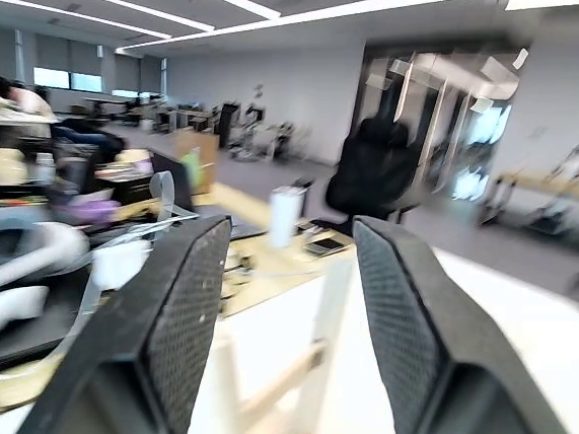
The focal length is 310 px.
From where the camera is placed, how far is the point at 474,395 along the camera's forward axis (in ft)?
0.162

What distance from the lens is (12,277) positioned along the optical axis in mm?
493

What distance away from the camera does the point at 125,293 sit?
62mm

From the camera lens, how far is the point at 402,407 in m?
0.064

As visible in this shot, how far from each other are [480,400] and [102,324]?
0.218 feet

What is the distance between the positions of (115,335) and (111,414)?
0.53 inches

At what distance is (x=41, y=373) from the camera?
41.7 cm

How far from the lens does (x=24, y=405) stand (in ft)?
1.244

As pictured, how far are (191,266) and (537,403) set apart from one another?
6.4 cm

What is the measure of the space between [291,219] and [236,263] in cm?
19.0

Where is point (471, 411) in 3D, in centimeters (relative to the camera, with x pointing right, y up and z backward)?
(3.0, -3.2, -5.1)

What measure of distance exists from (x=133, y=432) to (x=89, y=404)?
0.013 m

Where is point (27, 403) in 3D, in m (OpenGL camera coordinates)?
(-0.325, -0.232, -0.383)

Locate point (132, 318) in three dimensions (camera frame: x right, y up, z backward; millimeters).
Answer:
(-30, -19, -59)

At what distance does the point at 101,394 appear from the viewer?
0.053m

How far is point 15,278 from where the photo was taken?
0.496 m

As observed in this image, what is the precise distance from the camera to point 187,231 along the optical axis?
3.15 inches

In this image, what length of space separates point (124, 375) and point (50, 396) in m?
0.011
